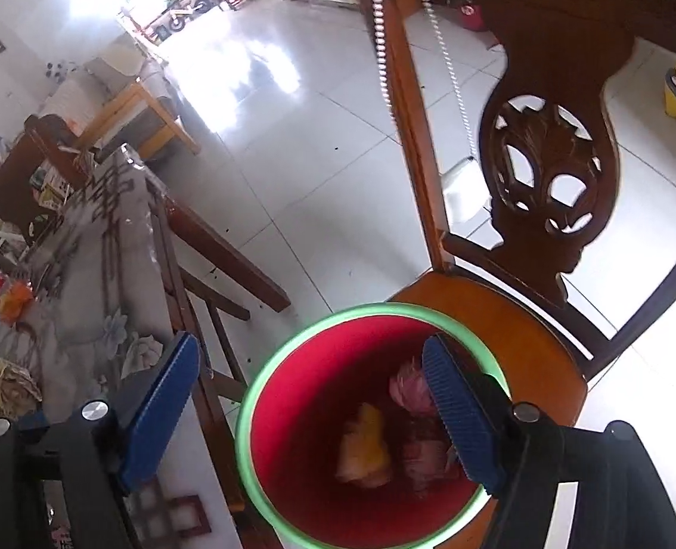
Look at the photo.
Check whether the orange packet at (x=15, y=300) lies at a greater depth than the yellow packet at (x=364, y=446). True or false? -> True
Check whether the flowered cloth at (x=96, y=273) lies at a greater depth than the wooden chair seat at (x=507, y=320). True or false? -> False
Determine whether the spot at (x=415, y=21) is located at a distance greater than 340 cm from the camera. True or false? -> False
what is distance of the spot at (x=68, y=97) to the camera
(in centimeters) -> 183.8 cm
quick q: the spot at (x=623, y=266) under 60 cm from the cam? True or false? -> False
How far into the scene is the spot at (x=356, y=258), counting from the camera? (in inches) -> 47.8 in
